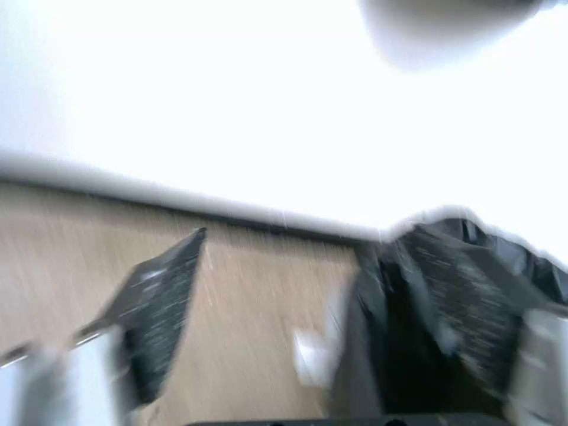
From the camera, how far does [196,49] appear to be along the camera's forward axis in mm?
413

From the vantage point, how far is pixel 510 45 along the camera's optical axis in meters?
0.40

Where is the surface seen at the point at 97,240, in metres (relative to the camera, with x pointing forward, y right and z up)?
(0.514, -0.331, -0.031)

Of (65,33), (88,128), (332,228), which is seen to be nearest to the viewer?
(65,33)

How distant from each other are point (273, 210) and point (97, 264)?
31.3cm

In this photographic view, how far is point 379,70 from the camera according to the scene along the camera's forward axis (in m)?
0.42

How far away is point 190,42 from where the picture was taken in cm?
40.7

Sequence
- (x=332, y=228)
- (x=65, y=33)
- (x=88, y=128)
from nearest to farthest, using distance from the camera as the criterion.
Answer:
(x=65, y=33), (x=88, y=128), (x=332, y=228)

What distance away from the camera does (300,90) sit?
44.4 centimetres

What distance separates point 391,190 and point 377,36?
0.702 feet

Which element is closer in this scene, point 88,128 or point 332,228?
point 88,128

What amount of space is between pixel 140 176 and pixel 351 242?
0.42 metres

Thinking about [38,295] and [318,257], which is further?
[318,257]

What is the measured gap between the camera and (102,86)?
1.426 ft

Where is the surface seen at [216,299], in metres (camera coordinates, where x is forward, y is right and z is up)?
(0.496, -0.115, -0.106)

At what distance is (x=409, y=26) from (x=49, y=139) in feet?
1.89

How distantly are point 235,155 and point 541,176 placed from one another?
542 millimetres

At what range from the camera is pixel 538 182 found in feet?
1.68

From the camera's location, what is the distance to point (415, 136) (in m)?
0.48

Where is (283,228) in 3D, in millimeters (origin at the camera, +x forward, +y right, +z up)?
(581, 0, -17)

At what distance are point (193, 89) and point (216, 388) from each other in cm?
33.6

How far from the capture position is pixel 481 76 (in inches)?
16.69

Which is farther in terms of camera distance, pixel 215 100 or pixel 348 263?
pixel 348 263
